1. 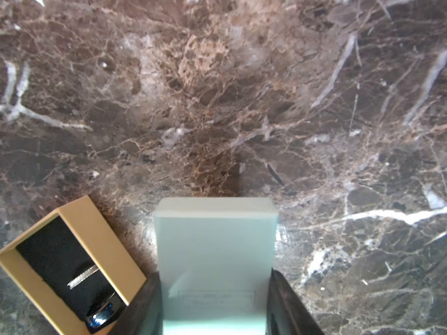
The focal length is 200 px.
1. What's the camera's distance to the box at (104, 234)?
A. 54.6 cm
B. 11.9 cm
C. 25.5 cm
B. 11.9 cm
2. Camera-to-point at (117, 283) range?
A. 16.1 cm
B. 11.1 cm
B. 11.1 cm
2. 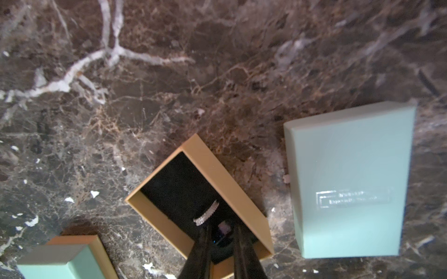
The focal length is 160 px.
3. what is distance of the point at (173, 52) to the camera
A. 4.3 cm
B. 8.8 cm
B. 8.8 cm
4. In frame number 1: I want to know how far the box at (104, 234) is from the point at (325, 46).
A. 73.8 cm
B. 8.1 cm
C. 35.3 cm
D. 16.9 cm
D. 16.9 cm
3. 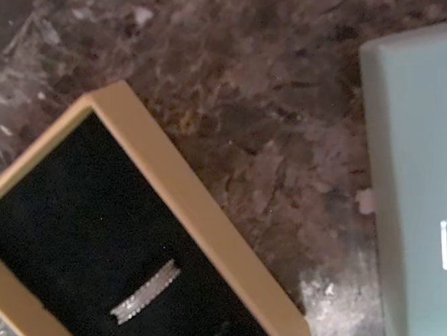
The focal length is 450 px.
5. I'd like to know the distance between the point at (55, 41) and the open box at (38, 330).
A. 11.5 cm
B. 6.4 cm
B. 6.4 cm
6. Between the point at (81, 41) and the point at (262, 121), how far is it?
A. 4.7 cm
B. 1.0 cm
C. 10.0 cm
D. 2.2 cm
A. 4.7 cm
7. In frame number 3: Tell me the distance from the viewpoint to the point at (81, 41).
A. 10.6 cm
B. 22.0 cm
A. 10.6 cm
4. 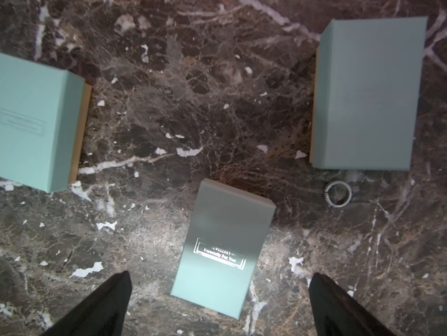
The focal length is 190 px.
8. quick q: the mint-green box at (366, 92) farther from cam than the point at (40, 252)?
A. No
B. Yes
A. No
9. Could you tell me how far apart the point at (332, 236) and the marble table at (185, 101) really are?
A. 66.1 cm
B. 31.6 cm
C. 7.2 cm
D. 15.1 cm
D. 15.1 cm
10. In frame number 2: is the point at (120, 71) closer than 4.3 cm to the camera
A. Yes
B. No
B. No
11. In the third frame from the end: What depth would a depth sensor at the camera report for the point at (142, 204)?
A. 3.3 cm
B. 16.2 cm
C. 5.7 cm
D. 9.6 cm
D. 9.6 cm
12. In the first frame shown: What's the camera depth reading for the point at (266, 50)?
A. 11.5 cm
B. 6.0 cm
A. 11.5 cm
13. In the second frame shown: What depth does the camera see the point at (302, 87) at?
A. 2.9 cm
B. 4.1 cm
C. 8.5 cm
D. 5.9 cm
C. 8.5 cm
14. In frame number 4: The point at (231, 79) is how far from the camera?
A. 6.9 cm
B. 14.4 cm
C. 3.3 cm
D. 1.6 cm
B. 14.4 cm
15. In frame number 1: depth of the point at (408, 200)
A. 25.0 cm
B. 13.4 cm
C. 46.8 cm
B. 13.4 cm
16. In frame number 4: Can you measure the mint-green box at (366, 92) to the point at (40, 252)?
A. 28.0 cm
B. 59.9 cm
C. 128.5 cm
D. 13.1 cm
A. 28.0 cm
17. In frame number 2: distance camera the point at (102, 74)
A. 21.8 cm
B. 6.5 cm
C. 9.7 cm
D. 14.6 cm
C. 9.7 cm
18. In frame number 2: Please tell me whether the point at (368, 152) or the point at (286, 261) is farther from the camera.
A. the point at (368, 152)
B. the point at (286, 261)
B. the point at (286, 261)
